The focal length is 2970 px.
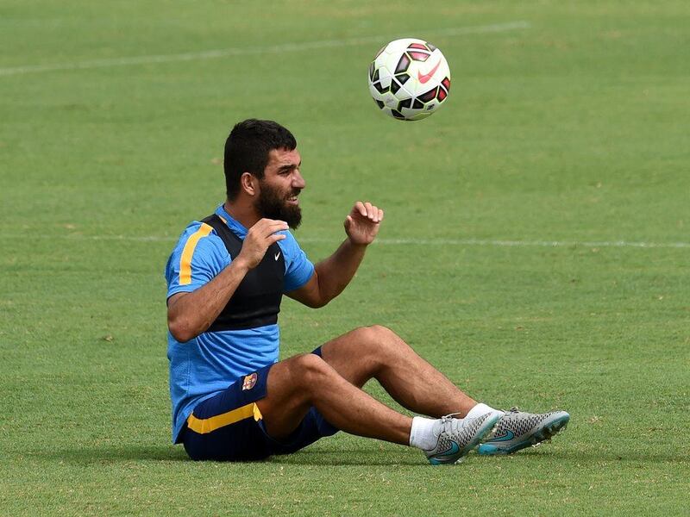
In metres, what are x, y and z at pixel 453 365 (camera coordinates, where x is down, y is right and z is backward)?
(0.69, 0.69, -18.98)

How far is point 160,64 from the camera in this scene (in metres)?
50.2

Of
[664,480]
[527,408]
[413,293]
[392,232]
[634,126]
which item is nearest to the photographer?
[664,480]

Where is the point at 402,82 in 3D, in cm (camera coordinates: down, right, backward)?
(-115, 37, -1937)

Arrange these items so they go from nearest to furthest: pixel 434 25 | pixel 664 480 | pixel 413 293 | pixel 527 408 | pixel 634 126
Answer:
1. pixel 664 480
2. pixel 527 408
3. pixel 413 293
4. pixel 634 126
5. pixel 434 25

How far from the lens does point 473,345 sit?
2020cm

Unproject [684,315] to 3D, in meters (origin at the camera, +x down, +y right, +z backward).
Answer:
(0.42, 2.48, -21.70)

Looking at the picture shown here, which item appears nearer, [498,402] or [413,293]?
[498,402]

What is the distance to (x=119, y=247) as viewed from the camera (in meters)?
27.2

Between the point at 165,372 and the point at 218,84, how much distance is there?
27680 millimetres

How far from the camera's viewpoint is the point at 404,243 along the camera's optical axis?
27578mm

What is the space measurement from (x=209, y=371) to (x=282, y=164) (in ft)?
3.66

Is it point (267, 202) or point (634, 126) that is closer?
point (267, 202)

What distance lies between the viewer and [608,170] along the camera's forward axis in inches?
1351

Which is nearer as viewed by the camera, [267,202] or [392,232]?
[267,202]

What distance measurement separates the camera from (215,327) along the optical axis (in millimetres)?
14461

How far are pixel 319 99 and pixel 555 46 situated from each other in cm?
943

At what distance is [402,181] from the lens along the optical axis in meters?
33.5

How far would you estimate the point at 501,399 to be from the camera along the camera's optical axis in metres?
17.1

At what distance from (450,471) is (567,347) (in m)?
6.42

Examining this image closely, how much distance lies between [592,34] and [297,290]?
127 ft

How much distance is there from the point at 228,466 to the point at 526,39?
39.9m

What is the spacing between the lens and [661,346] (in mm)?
19781
